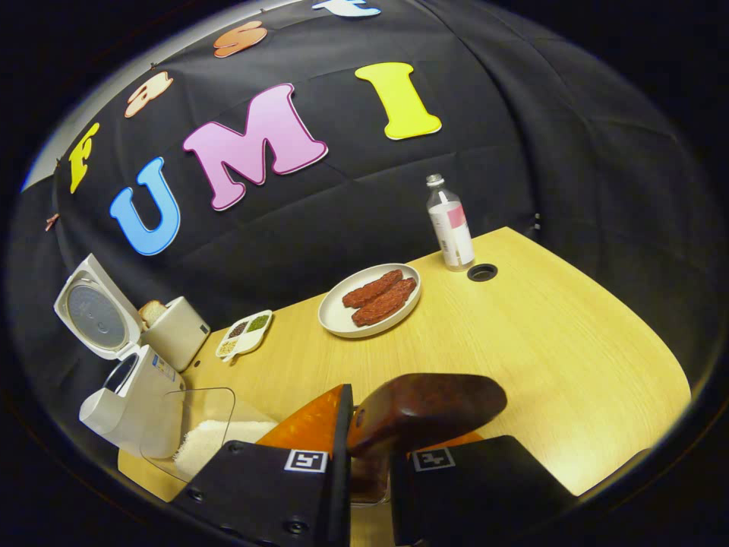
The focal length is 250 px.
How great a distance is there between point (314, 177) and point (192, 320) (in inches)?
23.26

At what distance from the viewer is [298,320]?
1.683ft

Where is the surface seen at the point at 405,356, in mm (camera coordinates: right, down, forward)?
(53, 124, 302)

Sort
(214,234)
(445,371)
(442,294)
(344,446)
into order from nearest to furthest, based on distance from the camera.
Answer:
(344,446)
(445,371)
(442,294)
(214,234)

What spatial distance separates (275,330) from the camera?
51.2 cm

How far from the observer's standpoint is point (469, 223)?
2.130 ft

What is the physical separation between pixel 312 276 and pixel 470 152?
605 mm

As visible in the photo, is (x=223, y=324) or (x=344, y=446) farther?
(x=223, y=324)

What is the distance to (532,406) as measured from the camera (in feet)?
0.516

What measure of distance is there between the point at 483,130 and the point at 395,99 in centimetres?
27.1

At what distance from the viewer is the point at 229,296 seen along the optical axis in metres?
0.688

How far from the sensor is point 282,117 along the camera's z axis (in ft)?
1.595

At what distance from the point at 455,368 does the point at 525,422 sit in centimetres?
11.5

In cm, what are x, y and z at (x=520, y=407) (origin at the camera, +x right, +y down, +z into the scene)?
(15.0, 14.5, 16.4)

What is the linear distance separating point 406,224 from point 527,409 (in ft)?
1.859

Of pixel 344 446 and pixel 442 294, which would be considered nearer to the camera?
pixel 344 446

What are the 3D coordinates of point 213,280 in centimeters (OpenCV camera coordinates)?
(-47.4, 2.3, 66.0)

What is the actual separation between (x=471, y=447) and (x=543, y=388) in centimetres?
18.5

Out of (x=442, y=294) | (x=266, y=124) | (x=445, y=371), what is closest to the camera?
(x=445, y=371)

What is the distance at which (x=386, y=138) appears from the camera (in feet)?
1.763

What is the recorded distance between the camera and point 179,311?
557mm

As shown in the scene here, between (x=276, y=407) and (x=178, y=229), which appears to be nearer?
(x=276, y=407)

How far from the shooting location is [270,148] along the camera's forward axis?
0.523 m
